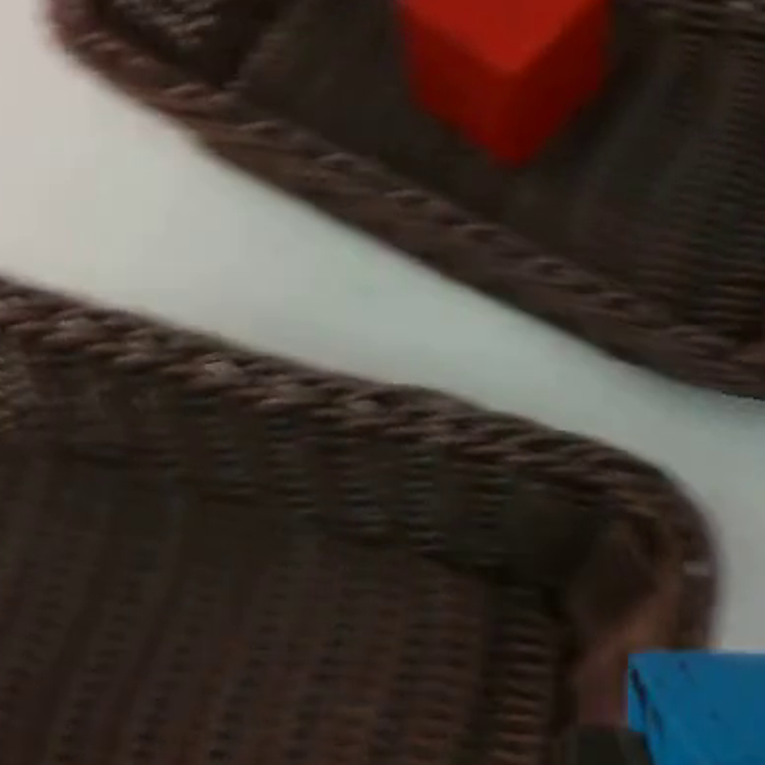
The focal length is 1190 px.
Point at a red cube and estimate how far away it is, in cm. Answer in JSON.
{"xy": [507, 57], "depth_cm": 38.2}
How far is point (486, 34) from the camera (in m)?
0.386
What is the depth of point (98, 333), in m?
0.359
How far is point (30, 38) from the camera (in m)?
0.483
